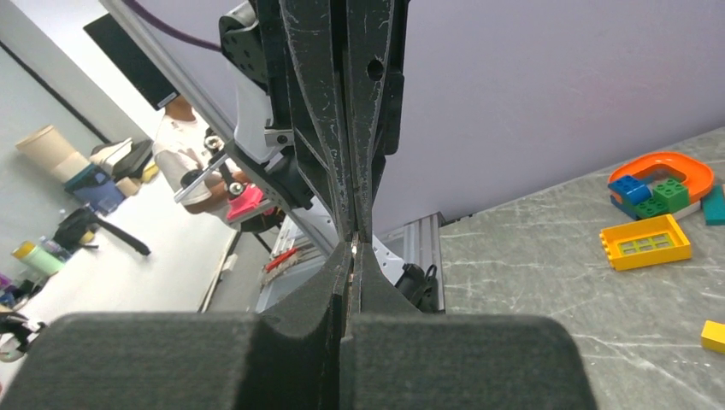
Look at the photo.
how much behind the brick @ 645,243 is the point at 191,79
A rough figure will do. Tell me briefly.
The point at 191,79 is 146 mm farther back.
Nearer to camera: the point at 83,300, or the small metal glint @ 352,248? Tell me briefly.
The small metal glint @ 352,248 is closest.
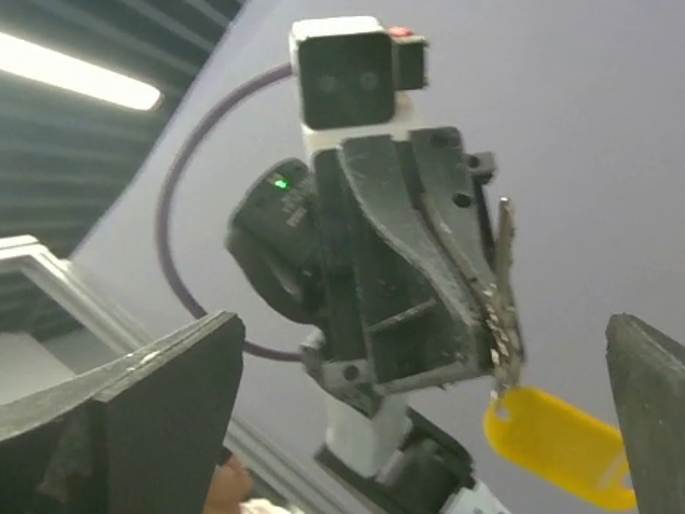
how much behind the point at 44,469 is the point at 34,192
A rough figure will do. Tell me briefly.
The point at 34,192 is 3175 mm farther back.
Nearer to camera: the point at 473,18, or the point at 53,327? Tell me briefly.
The point at 473,18 is closest.
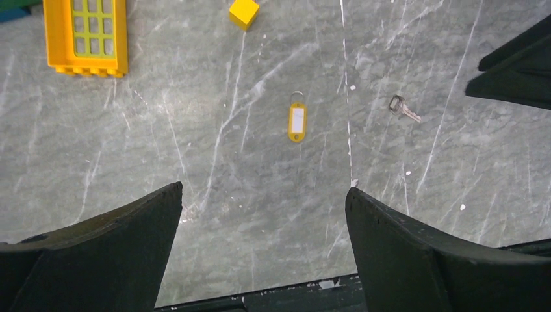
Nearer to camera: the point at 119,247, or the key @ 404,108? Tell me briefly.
The point at 119,247 is closest.
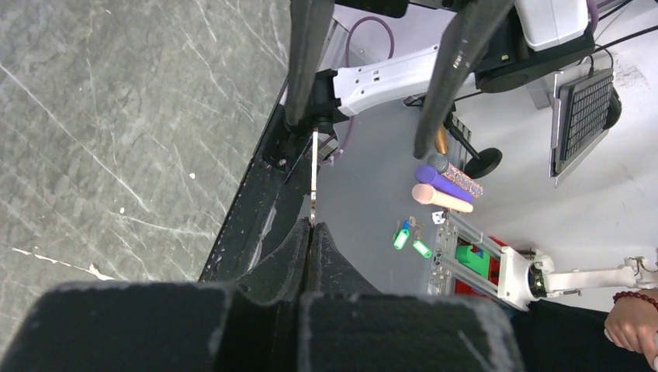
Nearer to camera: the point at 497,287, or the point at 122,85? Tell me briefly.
The point at 122,85 is closest.
